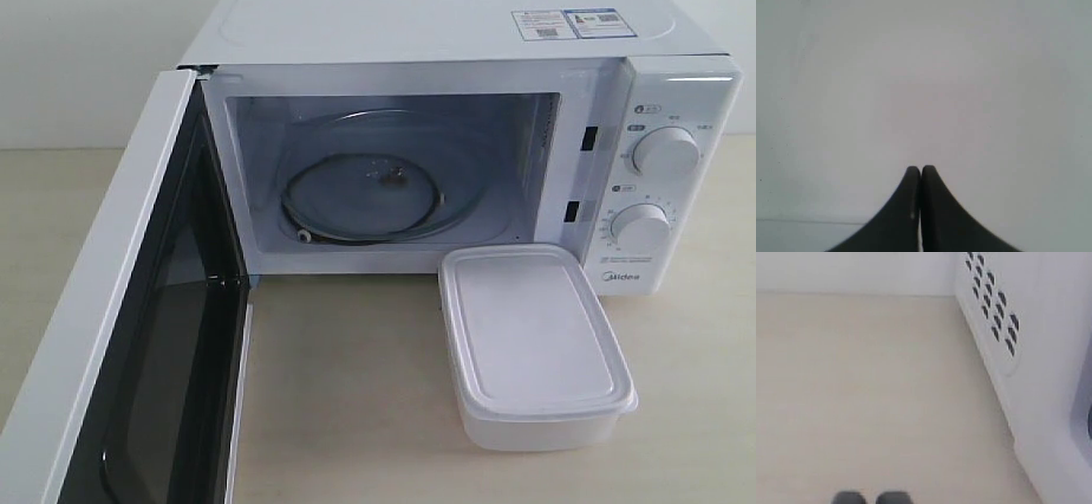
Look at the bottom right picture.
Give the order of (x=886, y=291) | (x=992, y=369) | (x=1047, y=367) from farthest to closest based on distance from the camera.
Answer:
(x=886, y=291)
(x=992, y=369)
(x=1047, y=367)

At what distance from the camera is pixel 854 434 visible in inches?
18.31

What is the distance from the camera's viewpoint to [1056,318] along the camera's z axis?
0.376 metres

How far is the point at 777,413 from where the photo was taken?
0.480 meters

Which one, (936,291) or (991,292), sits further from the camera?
(936,291)

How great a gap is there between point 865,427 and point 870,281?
24.5 centimetres

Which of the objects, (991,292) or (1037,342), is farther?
(991,292)

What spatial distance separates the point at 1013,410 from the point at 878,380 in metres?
0.128

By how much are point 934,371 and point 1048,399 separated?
0.183m

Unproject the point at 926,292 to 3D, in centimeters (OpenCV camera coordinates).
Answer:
(0.2, -9.3, 69.1)

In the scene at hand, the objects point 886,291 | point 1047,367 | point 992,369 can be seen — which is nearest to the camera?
point 1047,367

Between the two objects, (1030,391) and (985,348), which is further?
(985,348)

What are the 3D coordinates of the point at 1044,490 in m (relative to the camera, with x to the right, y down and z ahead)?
(0.075, 0.070, 0.401)

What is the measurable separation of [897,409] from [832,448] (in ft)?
0.238

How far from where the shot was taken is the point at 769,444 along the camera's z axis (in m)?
0.446

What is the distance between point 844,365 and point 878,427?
0.097 meters

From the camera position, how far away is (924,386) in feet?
1.757

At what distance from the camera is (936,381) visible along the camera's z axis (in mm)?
544

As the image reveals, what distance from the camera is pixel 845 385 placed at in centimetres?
52.6

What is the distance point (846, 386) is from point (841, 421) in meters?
0.052

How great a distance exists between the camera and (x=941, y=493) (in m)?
0.419

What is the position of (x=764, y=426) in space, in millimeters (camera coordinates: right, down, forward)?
(-119, 36, 466)

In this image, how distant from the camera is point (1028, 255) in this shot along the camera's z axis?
0.427 metres
